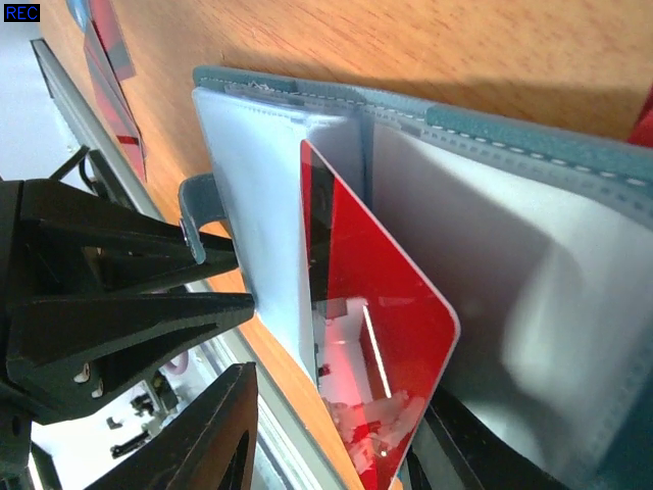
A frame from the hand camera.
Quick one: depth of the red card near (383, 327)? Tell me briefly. Maybe 7.9cm.
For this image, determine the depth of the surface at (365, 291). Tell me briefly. 8.1cm.
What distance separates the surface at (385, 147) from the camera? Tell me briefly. Maybe 8.1cm.
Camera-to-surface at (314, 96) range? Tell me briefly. About 9.3cm from the camera.
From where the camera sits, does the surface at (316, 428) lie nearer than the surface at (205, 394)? No
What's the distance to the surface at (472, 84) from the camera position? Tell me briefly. The surface at (472, 84) sits about 6.5cm away.
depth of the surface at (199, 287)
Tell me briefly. Close to 26.7cm.
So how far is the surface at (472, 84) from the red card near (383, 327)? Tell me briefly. Around 4.6cm.
